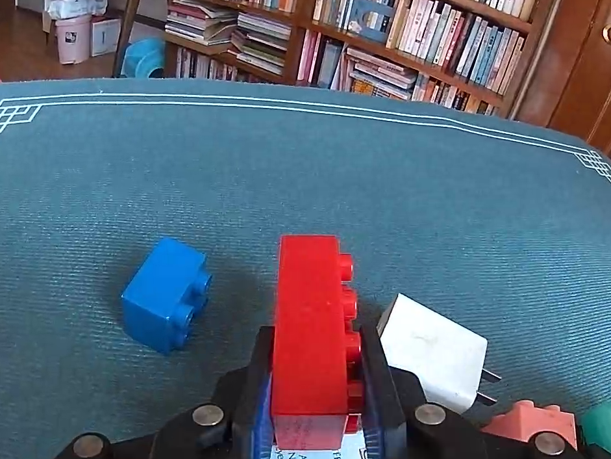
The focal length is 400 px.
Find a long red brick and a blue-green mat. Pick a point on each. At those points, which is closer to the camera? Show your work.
Long red brick: pixel (311, 323), depth ≈ 10.7 cm
Blue-green mat: pixel (61, 193), depth ≈ 19.7 cm
Compare the depths: 10.7 < 19.7
Closer to the camera: long red brick
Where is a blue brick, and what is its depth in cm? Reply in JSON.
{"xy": [166, 295], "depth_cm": 12.8}
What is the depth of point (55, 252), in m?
0.169
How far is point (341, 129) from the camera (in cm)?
31.3
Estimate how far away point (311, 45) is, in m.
1.384
